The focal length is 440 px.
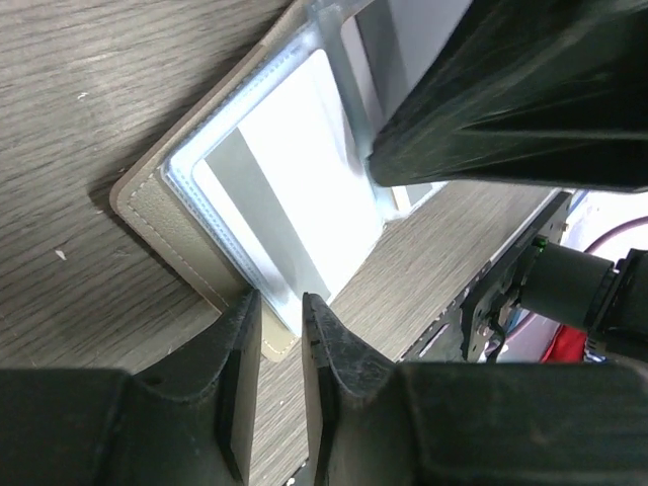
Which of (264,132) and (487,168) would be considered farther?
(487,168)

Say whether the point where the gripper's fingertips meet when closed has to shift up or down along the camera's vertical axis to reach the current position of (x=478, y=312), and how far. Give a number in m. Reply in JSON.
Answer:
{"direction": "down", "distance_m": 0.034}

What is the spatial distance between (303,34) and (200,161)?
4.5 cm

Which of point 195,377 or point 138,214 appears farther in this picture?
point 138,214

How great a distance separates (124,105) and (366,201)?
9.4 cm

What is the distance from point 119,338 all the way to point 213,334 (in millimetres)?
40

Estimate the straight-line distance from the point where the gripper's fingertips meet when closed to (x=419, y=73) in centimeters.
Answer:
9.4

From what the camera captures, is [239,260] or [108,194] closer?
[108,194]

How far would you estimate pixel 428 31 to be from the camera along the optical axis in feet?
0.503

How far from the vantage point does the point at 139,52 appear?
0.097 m

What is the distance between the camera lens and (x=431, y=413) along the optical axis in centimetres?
3.3

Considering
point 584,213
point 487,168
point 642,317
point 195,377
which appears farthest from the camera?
point 584,213

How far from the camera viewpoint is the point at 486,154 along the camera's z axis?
13.5 centimetres

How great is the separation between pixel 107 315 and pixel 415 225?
0.163 meters

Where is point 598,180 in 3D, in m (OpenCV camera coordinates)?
(0.076, -0.017, 0.128)

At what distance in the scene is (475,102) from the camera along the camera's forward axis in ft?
0.365

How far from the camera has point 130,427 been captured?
36 mm

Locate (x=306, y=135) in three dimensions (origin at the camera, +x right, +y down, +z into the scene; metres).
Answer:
(-0.006, -0.032, 0.131)

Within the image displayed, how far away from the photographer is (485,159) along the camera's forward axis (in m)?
0.137

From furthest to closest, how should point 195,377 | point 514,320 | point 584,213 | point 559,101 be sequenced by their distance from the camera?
point 584,213
point 514,320
point 559,101
point 195,377

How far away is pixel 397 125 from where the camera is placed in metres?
0.137

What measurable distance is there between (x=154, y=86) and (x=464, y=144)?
8.6cm

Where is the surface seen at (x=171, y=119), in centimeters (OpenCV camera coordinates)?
(-3.9, -3.1, 10.9)

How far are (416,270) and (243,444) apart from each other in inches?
6.85

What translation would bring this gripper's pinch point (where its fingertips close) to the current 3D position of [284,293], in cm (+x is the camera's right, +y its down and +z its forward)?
(0.1, -0.1, 0.4)

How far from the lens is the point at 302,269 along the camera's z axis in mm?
155

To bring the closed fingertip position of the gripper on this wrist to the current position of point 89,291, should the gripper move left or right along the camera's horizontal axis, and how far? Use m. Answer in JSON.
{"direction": "left", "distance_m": 0.045}
